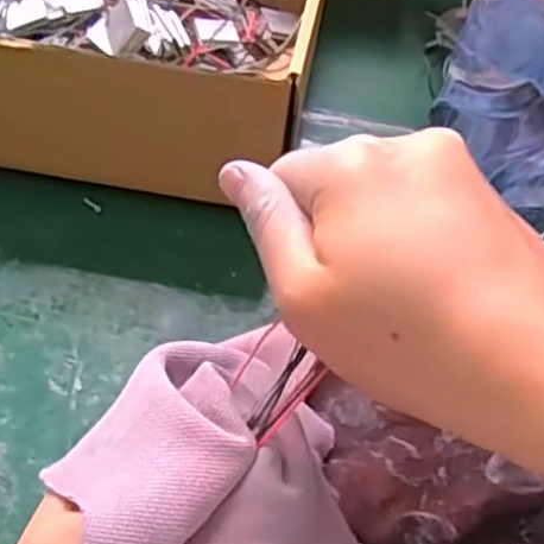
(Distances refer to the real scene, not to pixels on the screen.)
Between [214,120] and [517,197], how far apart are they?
146 mm

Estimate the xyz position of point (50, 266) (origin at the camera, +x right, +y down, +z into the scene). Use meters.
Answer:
(-0.100, -0.002, 0.355)

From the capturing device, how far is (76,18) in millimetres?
401

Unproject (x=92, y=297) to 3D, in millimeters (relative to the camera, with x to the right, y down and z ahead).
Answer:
(-80, 12, 348)

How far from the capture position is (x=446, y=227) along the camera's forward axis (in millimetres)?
204

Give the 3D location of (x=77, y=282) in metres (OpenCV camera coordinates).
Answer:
(-0.087, 0.005, 0.351)

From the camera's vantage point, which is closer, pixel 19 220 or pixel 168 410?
pixel 168 410

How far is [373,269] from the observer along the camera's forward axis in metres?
0.199

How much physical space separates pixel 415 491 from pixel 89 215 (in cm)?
19.1

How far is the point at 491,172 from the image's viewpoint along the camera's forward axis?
0.296 meters

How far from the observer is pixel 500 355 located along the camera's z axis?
0.635 feet

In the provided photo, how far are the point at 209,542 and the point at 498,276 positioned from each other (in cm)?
10.5

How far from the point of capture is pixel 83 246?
0.361 meters

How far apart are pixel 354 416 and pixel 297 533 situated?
99mm

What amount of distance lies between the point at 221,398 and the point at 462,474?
0.127 m

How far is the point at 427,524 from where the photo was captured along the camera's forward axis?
0.967 feet

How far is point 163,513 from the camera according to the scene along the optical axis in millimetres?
204

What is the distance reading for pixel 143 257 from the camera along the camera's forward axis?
1.180 feet

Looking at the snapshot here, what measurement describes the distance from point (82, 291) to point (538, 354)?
21.5 cm
